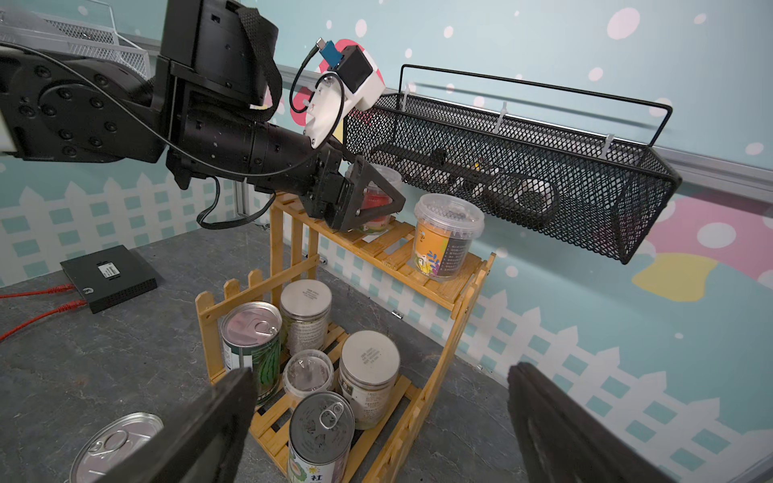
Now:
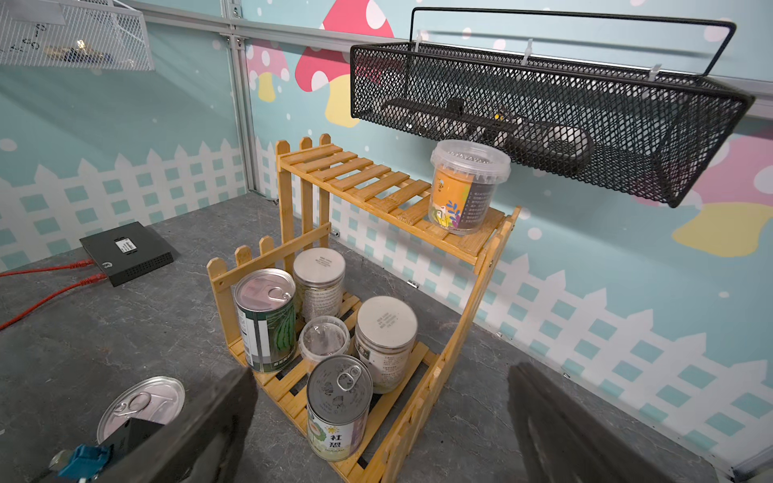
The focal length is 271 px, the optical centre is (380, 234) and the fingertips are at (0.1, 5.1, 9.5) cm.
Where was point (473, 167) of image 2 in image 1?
[450, 224]
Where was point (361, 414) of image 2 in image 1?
[343, 453]
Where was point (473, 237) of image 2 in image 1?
[451, 283]
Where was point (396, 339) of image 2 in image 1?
[379, 376]
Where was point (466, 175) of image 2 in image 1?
[444, 231]
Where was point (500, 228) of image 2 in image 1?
[476, 275]
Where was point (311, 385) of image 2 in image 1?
[293, 423]
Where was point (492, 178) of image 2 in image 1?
[467, 234]
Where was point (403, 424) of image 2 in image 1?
[382, 466]
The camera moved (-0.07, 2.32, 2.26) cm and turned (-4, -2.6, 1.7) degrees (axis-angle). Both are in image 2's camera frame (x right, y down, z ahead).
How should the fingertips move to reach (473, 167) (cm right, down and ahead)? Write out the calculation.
In image 1: (450, 224)
Lens distortion: small, but non-square pixels can throw off triangulation
Depth by eye ≈ 22.2 cm
Right of the camera ≈ 7.6 cm
Down from the camera ≈ -5.1 cm
From the fingertips = (right, down, depth) - fingertips = (7.6, -5.1, 22.2) - (0.1, 5.1, 9.5) = (7.5, -10.2, 12.7) cm
If I closed now, would that point be between the fingertips? no
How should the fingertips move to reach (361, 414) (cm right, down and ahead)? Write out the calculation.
In image 1: (343, 453)
Lens distortion: small
Without the rotation = (343, 453) rotated by (4, 2.6, -1.7) degrees = (363, 423)
Disparity in y = 423 - 414 = 9 px, too small to triangulate
Depth by eye ≈ 29.1 cm
Right of the camera ≈ -2.0 cm
Down from the camera ≈ 18.1 cm
From the fingertips = (right, down, depth) - fingertips = (-2.0, 18.1, 29.1) - (0.1, 5.1, 9.5) = (-2.1, 13.0, 19.6) cm
If I closed now, would that point be between the fingertips? no
